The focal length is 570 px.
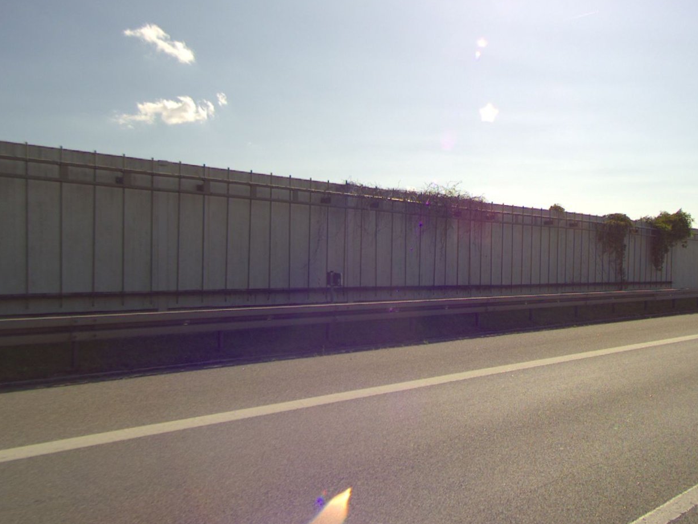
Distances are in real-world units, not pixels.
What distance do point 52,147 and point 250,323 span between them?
4070 millimetres

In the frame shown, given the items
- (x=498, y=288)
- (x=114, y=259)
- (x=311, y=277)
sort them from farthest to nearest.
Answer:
(x=498, y=288)
(x=311, y=277)
(x=114, y=259)

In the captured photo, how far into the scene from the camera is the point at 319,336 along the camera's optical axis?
1022cm

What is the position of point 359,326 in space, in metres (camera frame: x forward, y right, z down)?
(11.42, 0.22, 1.25)

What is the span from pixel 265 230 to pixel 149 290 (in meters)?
2.43

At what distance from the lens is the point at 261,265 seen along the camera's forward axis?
37.1 feet

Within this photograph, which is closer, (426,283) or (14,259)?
(14,259)

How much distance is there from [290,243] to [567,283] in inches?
388

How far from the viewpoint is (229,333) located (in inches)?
412

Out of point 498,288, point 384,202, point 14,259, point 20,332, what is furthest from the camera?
point 498,288

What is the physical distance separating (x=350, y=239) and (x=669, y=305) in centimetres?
1246

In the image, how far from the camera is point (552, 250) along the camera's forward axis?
661 inches

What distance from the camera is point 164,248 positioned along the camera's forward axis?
10209mm

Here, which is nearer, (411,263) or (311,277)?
(311,277)

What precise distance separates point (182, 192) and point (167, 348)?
2696 millimetres

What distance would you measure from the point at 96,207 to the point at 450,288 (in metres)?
8.26

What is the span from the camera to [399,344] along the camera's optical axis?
34.2 feet

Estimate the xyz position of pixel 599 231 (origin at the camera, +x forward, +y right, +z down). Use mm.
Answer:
(18141, 8326, -969)

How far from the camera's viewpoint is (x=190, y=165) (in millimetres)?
10496

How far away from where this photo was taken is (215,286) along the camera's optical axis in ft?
35.3

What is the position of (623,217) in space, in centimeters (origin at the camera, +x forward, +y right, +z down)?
(1922, 972, -152)

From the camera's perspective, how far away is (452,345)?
10085 mm

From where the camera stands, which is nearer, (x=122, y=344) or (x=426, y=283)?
(x=122, y=344)
